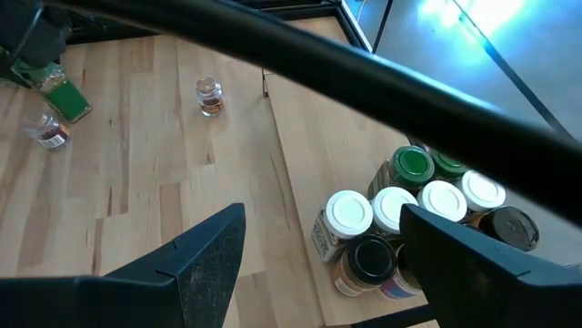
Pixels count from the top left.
Operator: Looking at this photo, is the point at (x=411, y=54) or the point at (x=396, y=217) farther from where the picture was taken?
A: the point at (x=411, y=54)
B: the point at (x=396, y=217)
Robot: A
Operator: Need to know the nearer one: the point at (x=446, y=277) or the point at (x=144, y=130).
A: the point at (x=144, y=130)
B: the point at (x=446, y=277)
Robot: B
Operator: The point at (x=83, y=61) — depth?
A: 12.1 cm
B: 56.8 cm
C: 5.6 cm
D: 26.2 cm
Robot: B
Operator: Say the depth of the point at (x=325, y=159).
A: 43.3 cm
B: 69.8 cm
Robot: A
Operator: what depth is the point at (x=307, y=169) at
A: 75.8 cm
B: 135.9 cm
C: 243.6 cm
D: 42.3 cm
Robot: D
Operator: How much is the distance from the point at (x=396, y=217) to the point at (x=144, y=130)?
A: 25.6 cm
B: 15.3 cm
C: 42.6 cm
D: 71.0 cm
Robot: C
